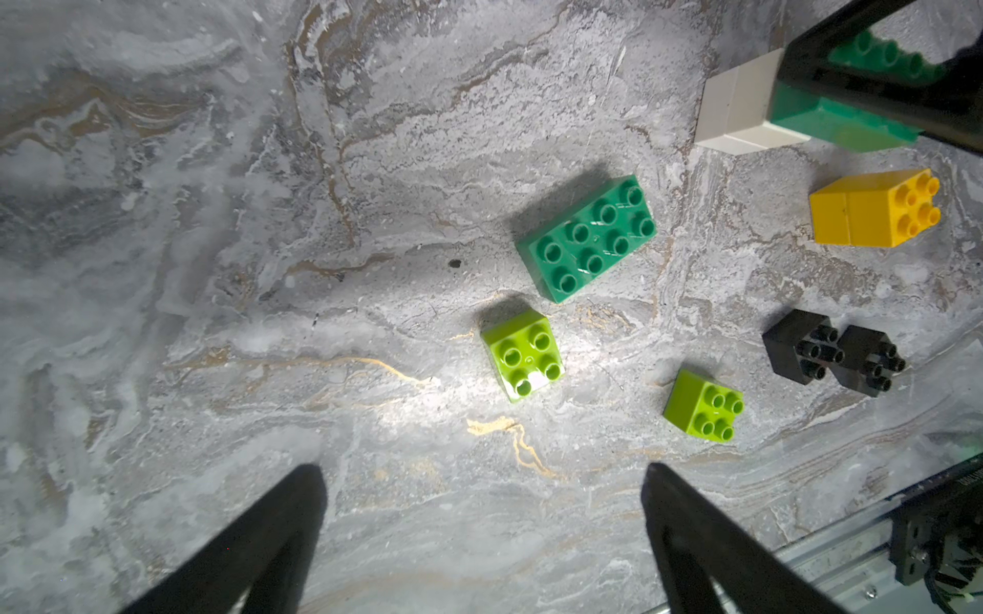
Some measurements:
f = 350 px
the lime brick located at 704,406 side relative to gripper (left/right) ... right
the dark-green rectangular plastic brick located at 602,228 L/R of the gripper ... right
Vertical gripper aim correction toward the dark-green rectangular plastic brick located at 602,228 (wrist cam) ... up
the lime brick located at 704,406 ahead of fingertips along the gripper's pointing direction ... 86 millimeters
the dark-green rectangular plastic brick located at 602,228 forward separation from the gripper tips along the gripper's pointing direction ... 95 millimeters
